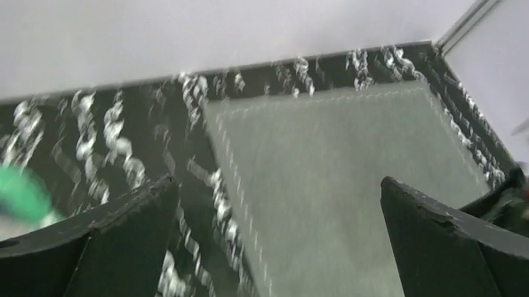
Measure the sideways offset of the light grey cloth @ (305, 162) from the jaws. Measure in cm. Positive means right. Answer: 3.3
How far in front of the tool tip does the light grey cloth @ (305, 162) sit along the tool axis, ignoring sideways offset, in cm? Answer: 26.2
